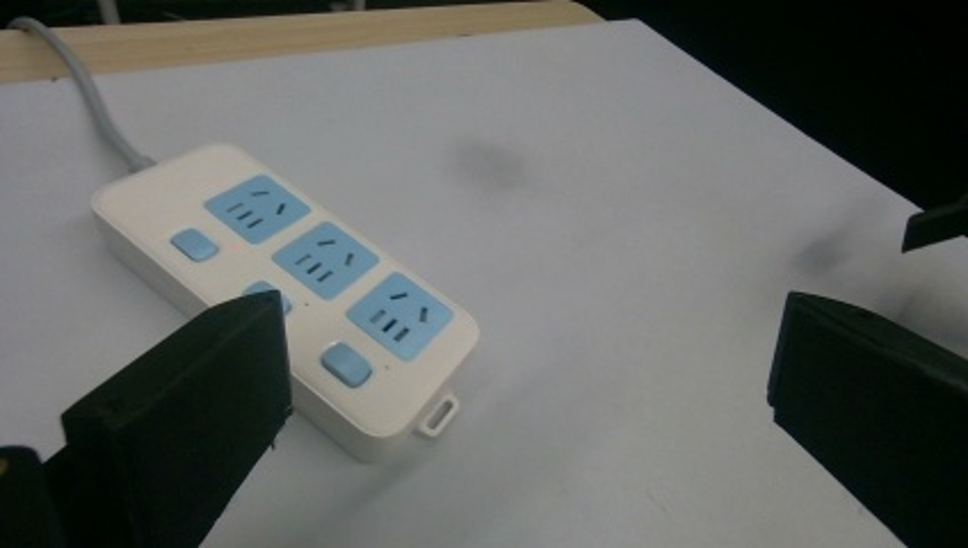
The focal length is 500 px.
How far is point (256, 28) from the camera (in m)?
0.407
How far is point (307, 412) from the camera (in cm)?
19.4
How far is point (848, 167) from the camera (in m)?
0.499
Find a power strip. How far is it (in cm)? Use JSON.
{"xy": [206, 222], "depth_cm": 21.2}
